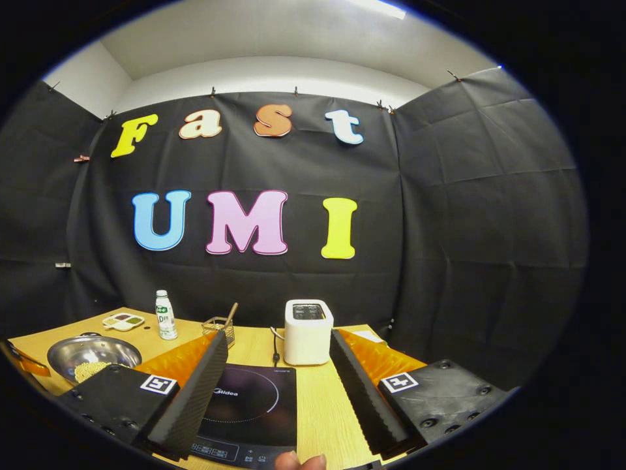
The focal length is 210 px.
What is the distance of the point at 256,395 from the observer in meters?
0.29

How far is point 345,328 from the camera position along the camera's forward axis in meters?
0.80

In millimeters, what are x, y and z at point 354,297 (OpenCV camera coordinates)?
(213, 348, 989)

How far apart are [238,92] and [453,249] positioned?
1554mm

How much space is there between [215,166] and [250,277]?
0.64 m

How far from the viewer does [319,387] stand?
37.6 cm

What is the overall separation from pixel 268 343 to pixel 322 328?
274mm

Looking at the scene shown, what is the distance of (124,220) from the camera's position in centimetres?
72.7

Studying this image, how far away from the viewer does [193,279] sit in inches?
33.36

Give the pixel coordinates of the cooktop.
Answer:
[251,408]

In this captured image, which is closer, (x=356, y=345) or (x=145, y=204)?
(x=356, y=345)

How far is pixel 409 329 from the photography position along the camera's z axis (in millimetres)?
926

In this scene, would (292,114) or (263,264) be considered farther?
(292,114)

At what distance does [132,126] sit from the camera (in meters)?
0.77

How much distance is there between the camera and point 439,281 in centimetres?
85.0

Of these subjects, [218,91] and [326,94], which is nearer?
[218,91]

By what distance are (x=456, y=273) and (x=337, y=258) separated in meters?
0.58

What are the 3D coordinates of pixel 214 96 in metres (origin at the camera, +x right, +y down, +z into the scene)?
(-0.551, -0.986, 0.921)
